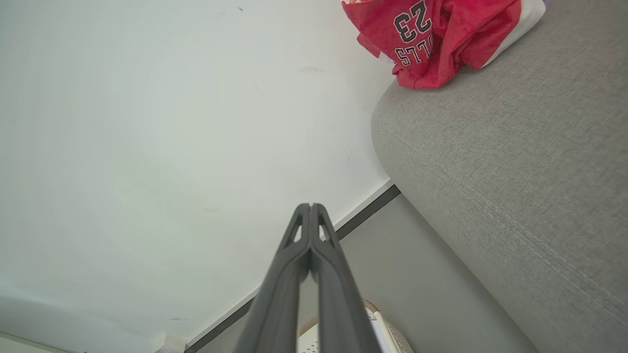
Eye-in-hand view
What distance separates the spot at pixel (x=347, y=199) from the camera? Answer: ~71.6 centimetres
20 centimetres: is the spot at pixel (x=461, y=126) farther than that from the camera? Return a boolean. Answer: true
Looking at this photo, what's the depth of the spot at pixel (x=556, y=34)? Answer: ~19.3 centimetres
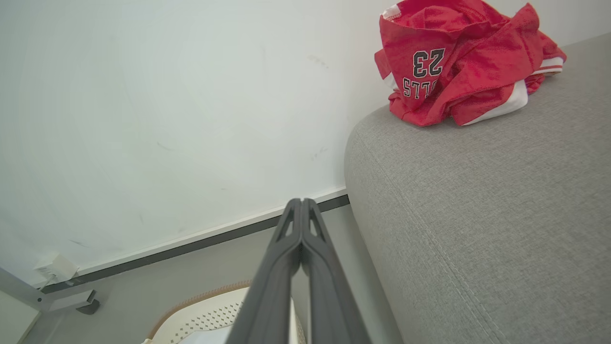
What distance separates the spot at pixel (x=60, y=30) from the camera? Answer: ~44.2 centimetres
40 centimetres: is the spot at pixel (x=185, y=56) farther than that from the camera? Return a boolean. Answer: true
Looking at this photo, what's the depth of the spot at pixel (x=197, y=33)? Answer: ~48.1 centimetres
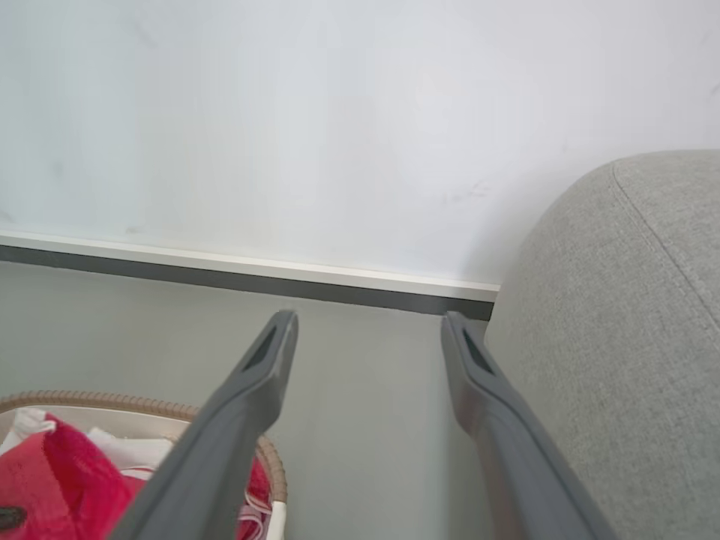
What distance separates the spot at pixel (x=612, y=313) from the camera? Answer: ~18.9 centimetres
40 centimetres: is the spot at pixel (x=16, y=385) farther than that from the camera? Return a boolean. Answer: true
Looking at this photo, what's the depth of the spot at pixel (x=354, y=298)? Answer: ~60.6 centimetres
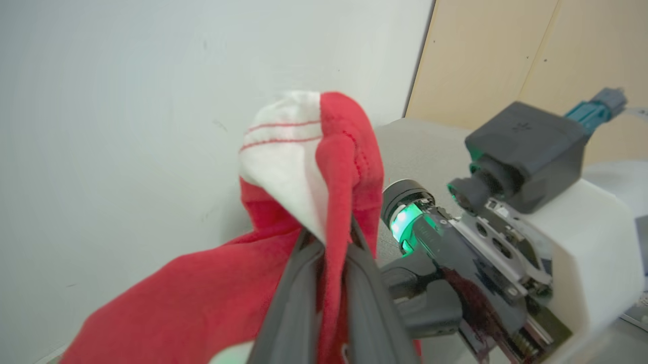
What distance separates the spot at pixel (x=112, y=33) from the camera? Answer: ~36.7 centimetres
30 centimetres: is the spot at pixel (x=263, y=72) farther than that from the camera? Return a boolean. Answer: true
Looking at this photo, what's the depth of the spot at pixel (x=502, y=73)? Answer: ~139.5 centimetres
